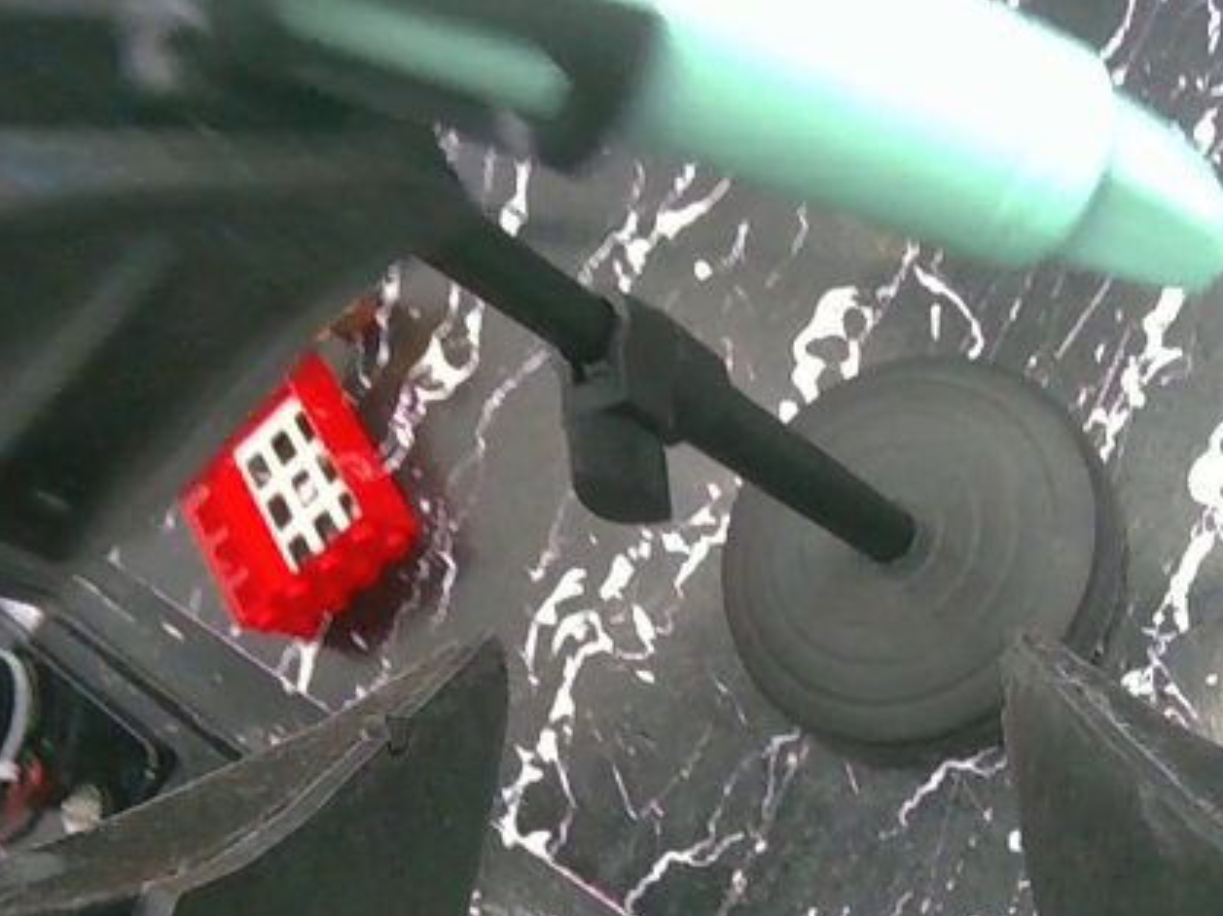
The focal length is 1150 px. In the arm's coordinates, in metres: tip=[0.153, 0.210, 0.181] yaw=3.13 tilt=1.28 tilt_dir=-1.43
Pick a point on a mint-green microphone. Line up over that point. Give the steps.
Mint-green microphone: pixel (815, 65)
Going straight down, the gripper lands at: (1054, 815)
Gap right in the picture ≈ 0.026 m, ignoring height (the point only appears left of the landing spot because of the viewpoint)
Gap up in the picture ≈ 0.058 m
Picture right, in the arm's axes = (cos(yaw), sin(yaw)) = (cos(3.13), sin(3.13)) = (-1.000, 0.012)
Picture up, in the arm's axes = (-sin(yaw), cos(yaw)) = (-0.012, -1.000)
Move = gap right * picture right + gap up * picture up = 0.026 * (-1.000, 0.012) + 0.058 * (-0.012, -1.000) = (-0.027, -0.058) m
Target = tip + move = (0.153, 0.210) + (-0.027, -0.058) = (0.126, 0.152) m
Length of the move = sqrt((-0.027)^2 + (-0.058)^2) = 0.064 m
Lined up to begin with (within 0.02 m)? 0.064 >= 0.02, so no
